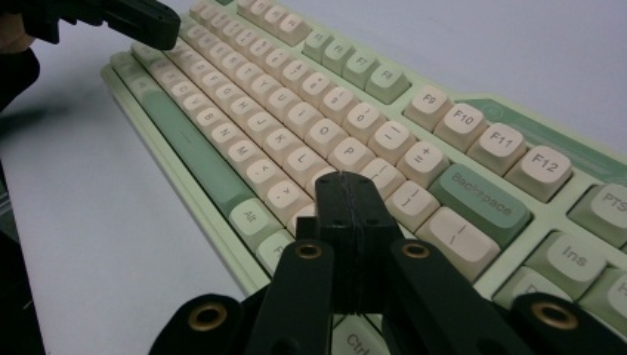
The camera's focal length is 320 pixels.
Not the length, the width: how wide is the green Backspace key? Reply in plain English.
I'd say 1.8 cm.
Quick one: depth of the green Backspace key? Reply in plain English.
12.8 cm from the camera.
